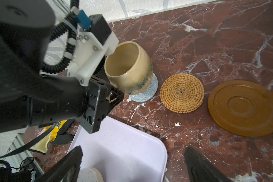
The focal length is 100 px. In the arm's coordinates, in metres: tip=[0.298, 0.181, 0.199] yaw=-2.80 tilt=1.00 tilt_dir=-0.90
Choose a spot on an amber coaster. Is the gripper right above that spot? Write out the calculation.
Amber coaster: at (244, 107)
Where the gripper would land: (164, 148)
Offset right in the picture ≈ 0.166 m
Offset up in the picture ≈ 0.068 m
Picture right, in the arm's axes = (cos(yaw), sin(yaw)) = (cos(-2.80), sin(-2.80)) = (-0.942, -0.335)
Picture up, in the arm's axes = (-sin(yaw), cos(yaw)) = (0.335, -0.942)
Move = offset right × picture right + offset up × picture up = 0.166 × (-0.942, -0.335) + 0.068 × (0.335, -0.942) = (-0.134, -0.120) m
Target = tip + move = (0.298, 0.181) + (-0.134, -0.120) = (0.164, 0.061) m
Length of the move = √((-0.134)² + (-0.120)²) = 0.180 m
Lined up (within 0.02 m)? 0.180 ≥ 0.02, so no
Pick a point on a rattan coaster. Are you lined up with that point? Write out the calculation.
Rattan coaster: at (181, 92)
Where the gripper would land: (164, 148)
Offset right in the picture ≈ 0.060 m
Offset up in the picture ≈ 0.122 m
Picture right, in the arm's axes = (cos(yaw), sin(yaw)) = (cos(-2.80), sin(-2.80)) = (-0.942, -0.335)
Picture up, in the arm's axes = (-sin(yaw), cos(yaw)) = (0.335, -0.942)
Move = offset right × picture right + offset up × picture up = 0.060 × (-0.942, -0.335) + 0.122 × (0.335, -0.942) = (-0.016, -0.135) m
Target = tip + move = (0.298, 0.181) + (-0.016, -0.135) = (0.282, 0.046) m
Length of the move = √((-0.016)² + (-0.135)²) = 0.136 m
Lined up (within 0.02 m)? 0.136 ≥ 0.02, so no
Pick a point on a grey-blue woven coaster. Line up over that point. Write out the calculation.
Grey-blue woven coaster: at (148, 92)
Where the gripper would land: (164, 148)
Offset right in the picture ≈ -0.027 m
Offset up in the picture ≈ 0.141 m
Picture right, in the arm's axes = (cos(yaw), sin(yaw)) = (cos(-2.80), sin(-2.80)) = (-0.942, -0.335)
Picture up, in the arm's axes = (-sin(yaw), cos(yaw)) = (0.335, -0.942)
Move = offset right × picture right + offset up × picture up = -0.027 × (-0.942, -0.335) + 0.141 × (0.335, -0.942) = (0.073, -0.124) m
Target = tip + move = (0.298, 0.181) + (0.073, -0.124) = (0.371, 0.057) m
Length of the move = √(0.073² + (-0.124)²) = 0.144 m
Already lined up (within 0.02 m)? 0.144 ≥ 0.02, so no
